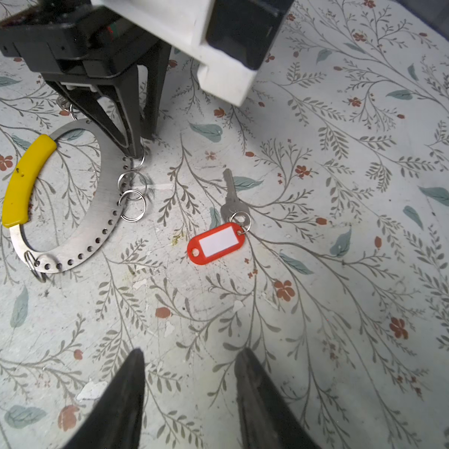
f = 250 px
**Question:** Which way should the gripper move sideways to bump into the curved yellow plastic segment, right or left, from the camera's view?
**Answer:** left

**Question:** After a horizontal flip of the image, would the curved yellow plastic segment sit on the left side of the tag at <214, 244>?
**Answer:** no

